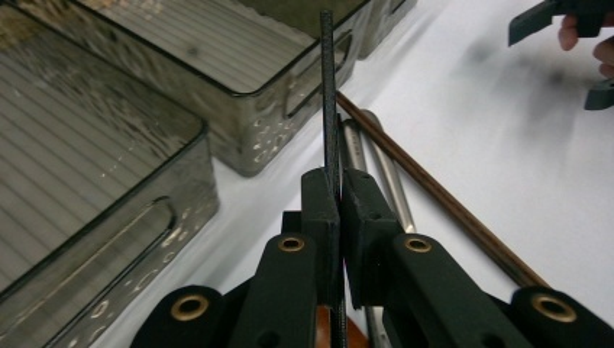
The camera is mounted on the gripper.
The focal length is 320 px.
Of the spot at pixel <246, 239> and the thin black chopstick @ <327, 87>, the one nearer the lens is the thin black chopstick @ <327, 87>.
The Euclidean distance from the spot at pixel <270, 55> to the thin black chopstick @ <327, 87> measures 17 cm.
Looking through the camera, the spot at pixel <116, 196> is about 20 cm away.
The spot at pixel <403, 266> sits 7 cm from the camera.
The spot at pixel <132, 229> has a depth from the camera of 14 cm.
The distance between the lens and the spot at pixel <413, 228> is 21 cm.
